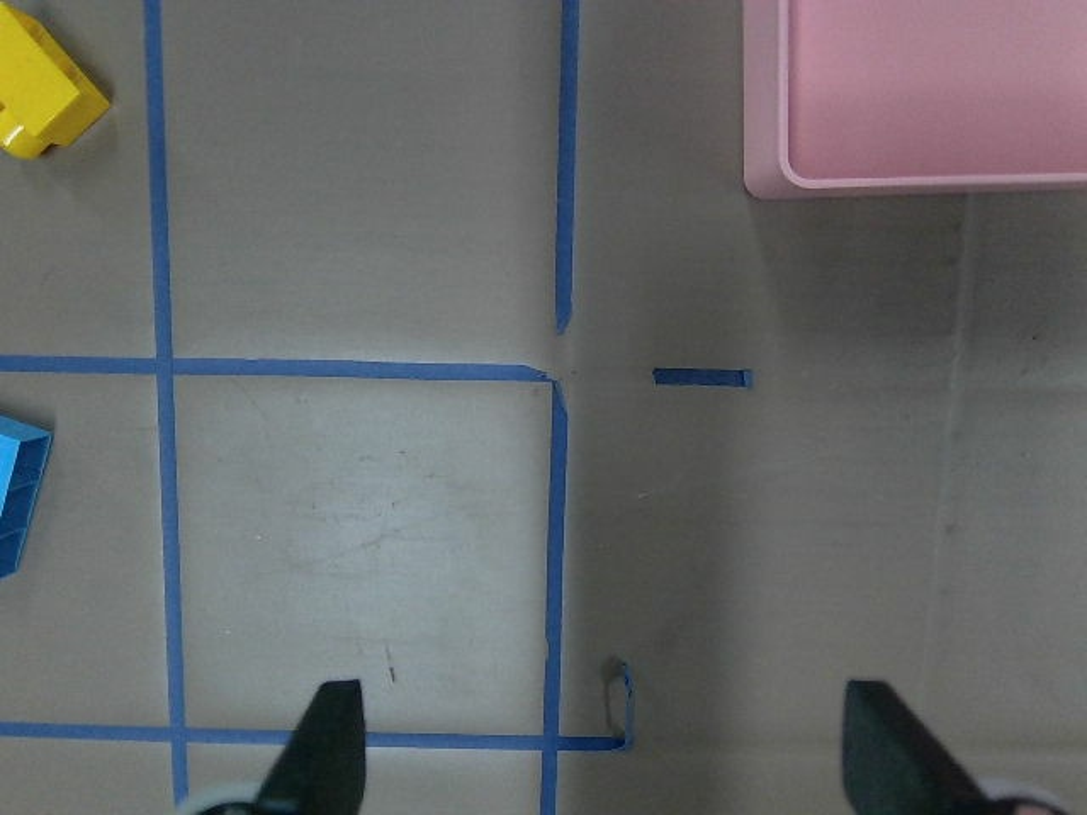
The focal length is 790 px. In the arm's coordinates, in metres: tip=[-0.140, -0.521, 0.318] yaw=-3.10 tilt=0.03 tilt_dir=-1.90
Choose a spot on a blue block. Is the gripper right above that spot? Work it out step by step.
Blue block: pixel (24, 445)
Spot straight below the gripper: (566, 460)
Gap right in the image ≈ -0.316 m
Gap up in the image ≈ 0.018 m
Image right, in the arm's axes = (cos(yaw), sin(yaw)) = (cos(-3.10), sin(-3.10)) = (-0.999, -0.042)
Image up, in the arm's axes = (-sin(yaw), cos(yaw)) = (0.042, -0.999)
Move = gap right × image right + gap up × image up = -0.316 × (-0.999, -0.042) + 0.018 × (0.042, -0.999) = (0.316, -0.005) m
New position = tip + move = (-0.140, -0.521) + (0.316, -0.005) = (0.176, -0.526) m
Distance to move = √(0.316² + (-0.005)²) = 0.316 m
Lined up (within 0.02 m)? 0.316 ≥ 0.02, so no
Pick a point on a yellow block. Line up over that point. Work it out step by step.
Yellow block: pixel (51, 102)
Spot straight below the gripper: (566, 460)
Gap right in the image ≈ -0.279 m
Gap up in the image ≈ 0.208 m
Image right, in the arm's axes = (cos(yaw), sin(yaw)) = (cos(-3.10), sin(-3.10)) = (-0.999, -0.042)
Image up, in the arm's axes = (-sin(yaw), cos(yaw)) = (0.042, -0.999)
Move = gap right × image right + gap up × image up = -0.279 × (-0.999, -0.042) + 0.208 × (0.042, -0.999) = (0.287, -0.196) m
New position = tip + move = (-0.140, -0.521) + (0.287, -0.196) = (0.147, -0.717) m
Distance to move = √(0.287² + (-0.196)²) = 0.348 m
Lined up to begin with (within 0.02 m)? 0.348 ≥ 0.02, so no
